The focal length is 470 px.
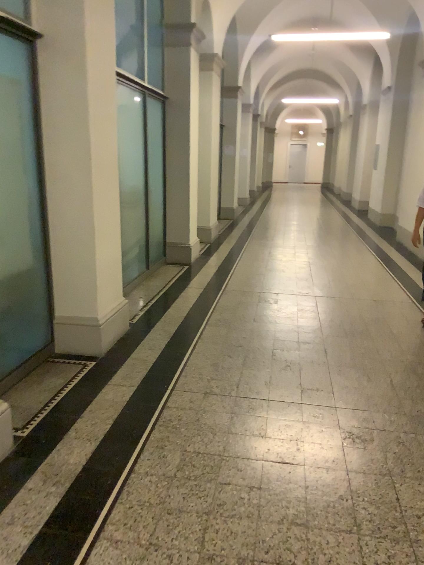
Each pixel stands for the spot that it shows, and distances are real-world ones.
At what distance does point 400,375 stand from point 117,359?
6.59ft

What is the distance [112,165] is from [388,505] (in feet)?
9.10

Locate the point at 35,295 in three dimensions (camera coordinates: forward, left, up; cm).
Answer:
(323, 121, -13)

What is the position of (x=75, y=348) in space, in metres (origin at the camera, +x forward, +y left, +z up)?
(3.49, 1.01, -0.54)

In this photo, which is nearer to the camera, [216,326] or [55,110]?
[55,110]

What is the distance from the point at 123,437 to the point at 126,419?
17 centimetres

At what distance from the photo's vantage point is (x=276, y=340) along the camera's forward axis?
12.7 ft

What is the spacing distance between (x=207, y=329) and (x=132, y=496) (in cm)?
211

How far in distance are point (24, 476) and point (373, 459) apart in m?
1.67

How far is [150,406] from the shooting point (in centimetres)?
280

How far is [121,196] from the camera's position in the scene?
372 cm

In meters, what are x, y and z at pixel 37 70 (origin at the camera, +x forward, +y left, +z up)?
(3.09, 1.14, 1.36)

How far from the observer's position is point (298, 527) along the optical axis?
6.24 ft

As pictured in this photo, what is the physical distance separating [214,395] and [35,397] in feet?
3.54

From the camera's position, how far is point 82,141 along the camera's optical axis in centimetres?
316

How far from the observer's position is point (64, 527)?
186 centimetres

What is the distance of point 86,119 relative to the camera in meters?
3.13

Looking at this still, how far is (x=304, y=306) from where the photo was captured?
474 centimetres

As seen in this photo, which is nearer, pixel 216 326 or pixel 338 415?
pixel 338 415

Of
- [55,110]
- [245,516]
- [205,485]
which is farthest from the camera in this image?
[55,110]

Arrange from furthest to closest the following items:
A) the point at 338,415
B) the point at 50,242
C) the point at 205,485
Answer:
the point at 50,242, the point at 338,415, the point at 205,485

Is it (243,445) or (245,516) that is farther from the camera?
(243,445)

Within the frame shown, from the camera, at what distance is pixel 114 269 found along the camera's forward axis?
3.74 metres
